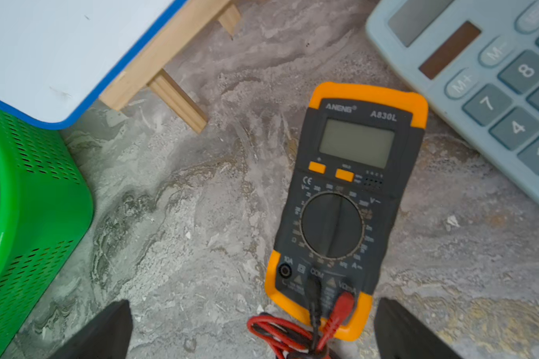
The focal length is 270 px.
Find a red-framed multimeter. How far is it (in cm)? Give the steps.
Location: (364, 125)
Edge pixels: (289, 189), (394, 221)
Apparent span = sqrt((394 - 289)**2 + (221 - 189)**2) = 110 px
Actual span ~ 6.4 cm
Distance from the camera = focal length * actual span / apparent span = 270 * 6.4 / 110 = 15.7 cm
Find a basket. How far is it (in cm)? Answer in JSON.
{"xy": [45, 197], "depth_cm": 24.5}
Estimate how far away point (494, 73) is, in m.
0.15
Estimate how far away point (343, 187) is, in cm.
16.2
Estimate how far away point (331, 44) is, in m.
0.21
